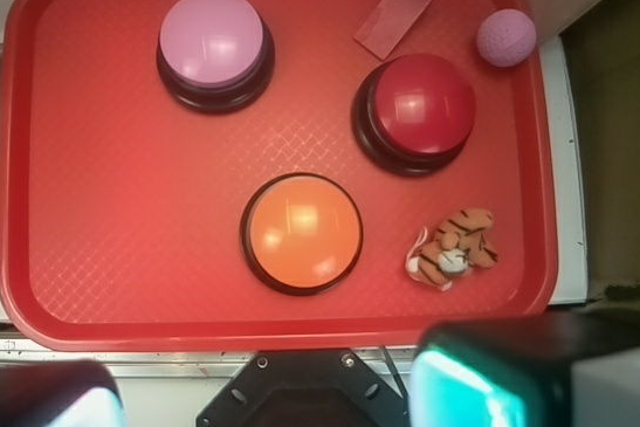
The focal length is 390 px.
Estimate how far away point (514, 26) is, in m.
0.27
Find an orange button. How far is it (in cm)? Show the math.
Position in the image: (302, 229)
Endpoints: (241, 234), (362, 234)
Size in pixels = 362 - 241 = 121 px
True size ≈ 8.3 cm
Depth = focal length * true size / size in pixels = 390 * 8.3 / 121 = 26.8 cm
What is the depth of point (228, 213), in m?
0.29
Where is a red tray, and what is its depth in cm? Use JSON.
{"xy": [94, 289], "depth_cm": 28.3}
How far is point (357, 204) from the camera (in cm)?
29.1
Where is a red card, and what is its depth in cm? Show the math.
Position in the image: (397, 13)
Endpoints: (381, 1), (412, 25)
Size in pixels = sqrt((412 - 381)^2 + (25 - 1)^2) = 39 px
True size ≈ 3.0 cm
Depth = focal length * true size / size in pixels = 390 * 3.0 / 39 = 30.0 cm
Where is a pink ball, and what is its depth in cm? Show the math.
Position in the image: (504, 39)
Endpoints: (476, 44), (535, 32)
Size in pixels = sqrt((535 - 476)^2 + (44 - 32)^2) = 60 px
True size ≈ 4.3 cm
Depth = focal length * true size / size in pixels = 390 * 4.3 / 60 = 27.9 cm
